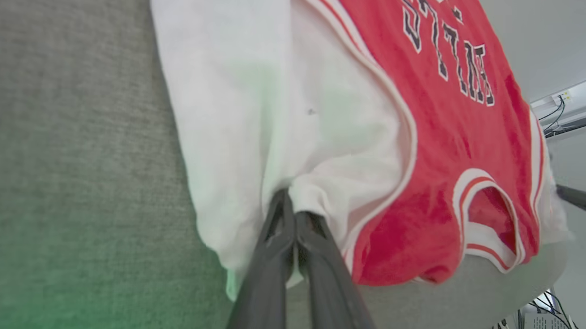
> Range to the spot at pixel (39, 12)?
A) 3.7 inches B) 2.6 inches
B
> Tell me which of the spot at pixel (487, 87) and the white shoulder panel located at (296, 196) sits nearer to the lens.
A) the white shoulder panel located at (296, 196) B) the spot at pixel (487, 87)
A
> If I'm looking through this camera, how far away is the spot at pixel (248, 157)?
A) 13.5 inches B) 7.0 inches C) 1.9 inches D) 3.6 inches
D
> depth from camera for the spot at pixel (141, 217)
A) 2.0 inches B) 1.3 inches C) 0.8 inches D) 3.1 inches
D
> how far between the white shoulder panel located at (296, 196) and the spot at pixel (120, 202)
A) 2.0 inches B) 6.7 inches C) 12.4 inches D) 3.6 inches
A
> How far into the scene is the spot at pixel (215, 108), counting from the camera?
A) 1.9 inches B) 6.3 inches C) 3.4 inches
C
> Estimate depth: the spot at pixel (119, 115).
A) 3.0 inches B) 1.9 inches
A
